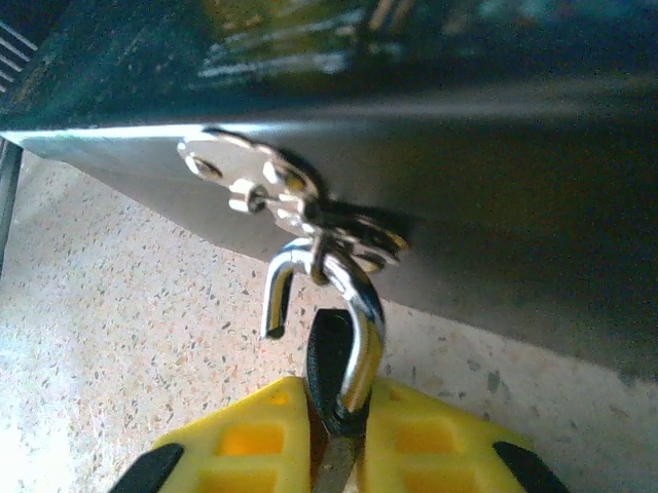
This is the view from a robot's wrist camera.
Between the thin pale metal strip at pixel x=348, y=475 and the silver shackle at pixel x=362, y=313, the one more in the foreground is the silver shackle.
Between the spot at pixel x=43, y=406 and the padlock at pixel x=327, y=359, the one lying at greater depth is the spot at pixel x=43, y=406.
The padlock at pixel x=327, y=359 and the silver shackle at pixel x=362, y=313 are 2.2 centimetres apart.
The distance from the camera to the spot at pixel x=257, y=470 is 5.7 centimetres.
